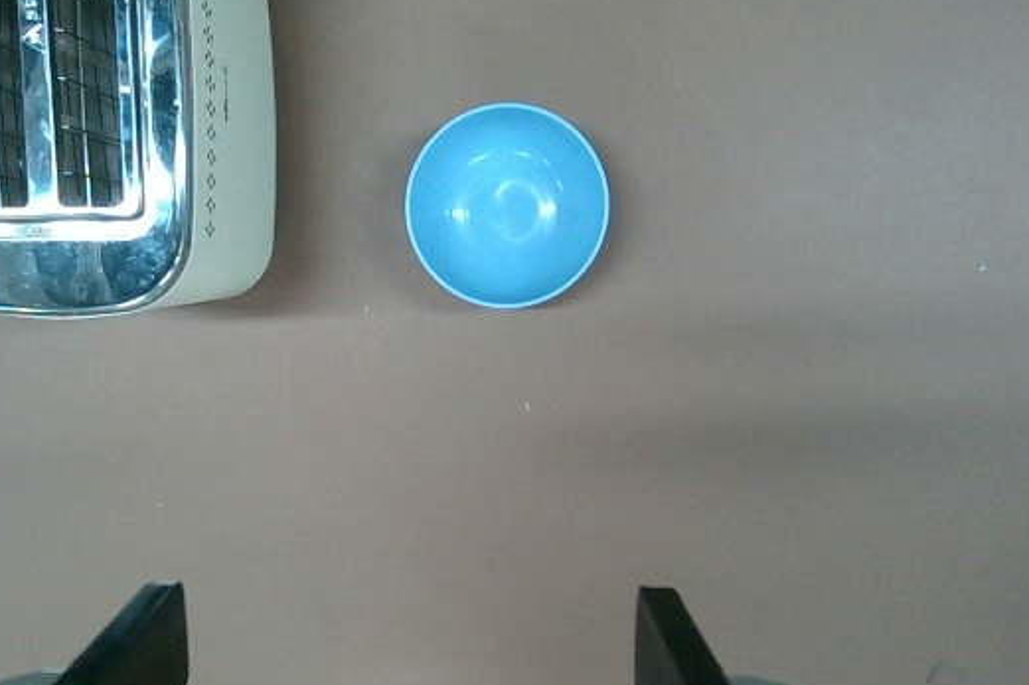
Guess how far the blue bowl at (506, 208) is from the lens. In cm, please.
55 cm
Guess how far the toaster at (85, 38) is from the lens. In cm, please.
42 cm
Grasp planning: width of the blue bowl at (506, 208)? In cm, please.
14 cm
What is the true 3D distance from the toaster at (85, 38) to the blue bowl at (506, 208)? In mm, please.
281 mm
